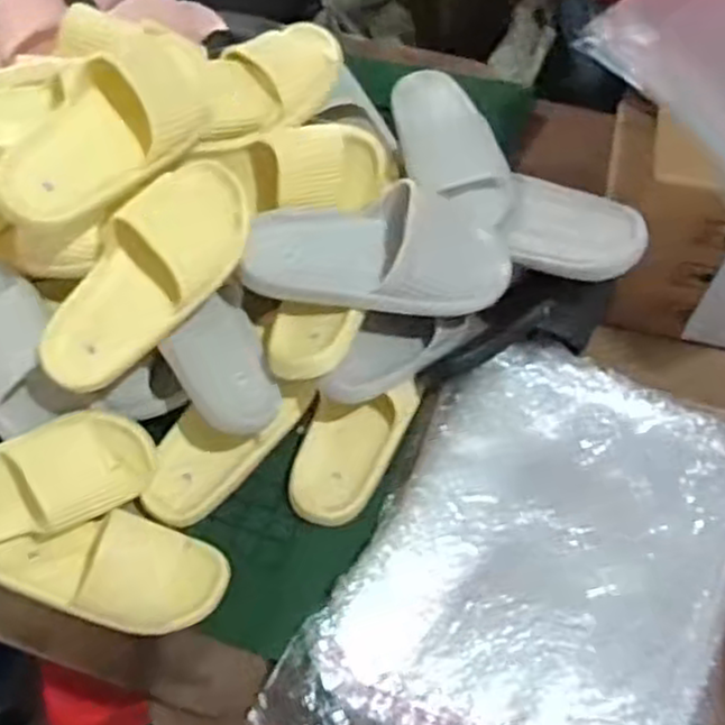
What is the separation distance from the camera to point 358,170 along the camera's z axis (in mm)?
851

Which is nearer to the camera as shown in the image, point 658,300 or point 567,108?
point 658,300

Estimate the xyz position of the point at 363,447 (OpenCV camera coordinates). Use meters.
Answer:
(0.000, 0.088, 0.846)

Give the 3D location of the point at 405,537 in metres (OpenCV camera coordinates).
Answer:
(0.041, 0.168, 0.784)

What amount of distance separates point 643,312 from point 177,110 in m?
0.556

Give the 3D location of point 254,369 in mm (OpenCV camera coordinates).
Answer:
(-107, 8, 809)

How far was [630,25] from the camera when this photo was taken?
0.898 metres

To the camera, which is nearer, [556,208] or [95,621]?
[95,621]

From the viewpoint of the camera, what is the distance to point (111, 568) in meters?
0.767

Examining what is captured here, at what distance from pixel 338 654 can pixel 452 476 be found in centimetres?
21.7

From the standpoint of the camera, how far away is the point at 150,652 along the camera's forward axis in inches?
29.47

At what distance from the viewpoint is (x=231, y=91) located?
0.877 metres

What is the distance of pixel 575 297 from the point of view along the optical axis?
860 millimetres

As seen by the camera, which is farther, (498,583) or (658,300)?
(658,300)

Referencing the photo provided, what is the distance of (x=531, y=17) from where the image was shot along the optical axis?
4.121 ft

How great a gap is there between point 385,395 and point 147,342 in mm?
256

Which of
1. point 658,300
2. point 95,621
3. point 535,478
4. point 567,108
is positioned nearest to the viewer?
point 95,621

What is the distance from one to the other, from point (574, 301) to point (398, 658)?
0.399m

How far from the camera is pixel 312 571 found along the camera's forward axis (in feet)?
2.614

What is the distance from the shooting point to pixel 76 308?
73.1 cm

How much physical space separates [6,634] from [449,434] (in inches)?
18.84

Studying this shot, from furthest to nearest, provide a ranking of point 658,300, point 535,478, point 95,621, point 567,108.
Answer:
point 567,108
point 658,300
point 535,478
point 95,621

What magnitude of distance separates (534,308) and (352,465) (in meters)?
0.251
